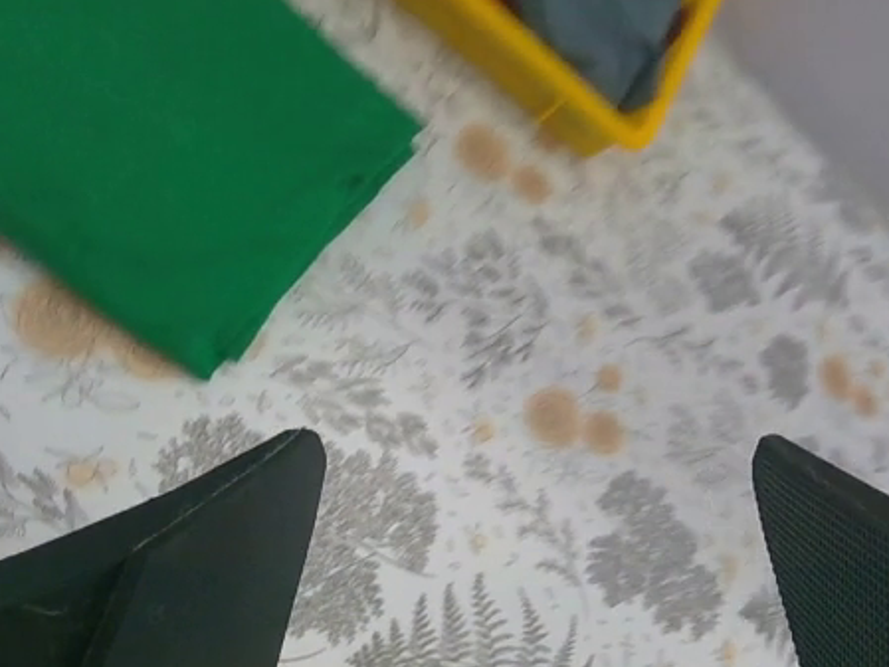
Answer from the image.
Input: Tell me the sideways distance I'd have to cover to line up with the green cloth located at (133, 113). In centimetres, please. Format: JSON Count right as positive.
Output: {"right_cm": -20.6}
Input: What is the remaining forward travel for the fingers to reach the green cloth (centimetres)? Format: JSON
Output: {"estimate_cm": 26.1}
